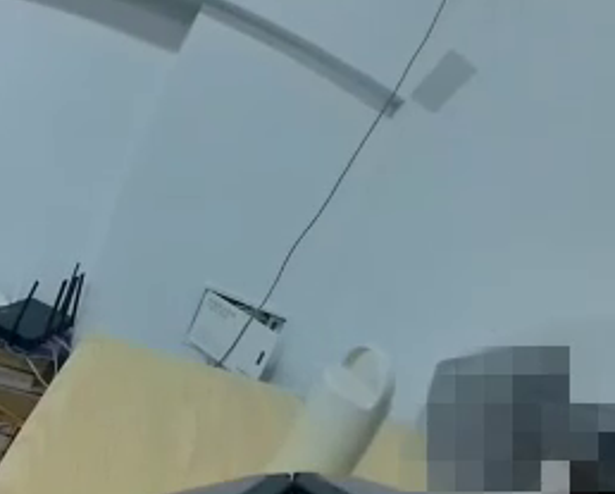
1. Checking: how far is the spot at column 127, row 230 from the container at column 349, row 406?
approx. 952 mm
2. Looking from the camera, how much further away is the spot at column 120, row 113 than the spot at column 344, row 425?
approx. 757 mm
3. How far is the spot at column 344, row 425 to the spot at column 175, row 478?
approx. 188 mm
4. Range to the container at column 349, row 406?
approx. 231 mm
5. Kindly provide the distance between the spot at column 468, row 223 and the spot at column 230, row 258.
approx. 674 mm
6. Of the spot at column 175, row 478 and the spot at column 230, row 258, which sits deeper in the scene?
the spot at column 230, row 258
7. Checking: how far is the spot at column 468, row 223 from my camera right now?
approx. 756 mm
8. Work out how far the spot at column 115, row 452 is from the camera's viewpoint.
approx. 281 mm
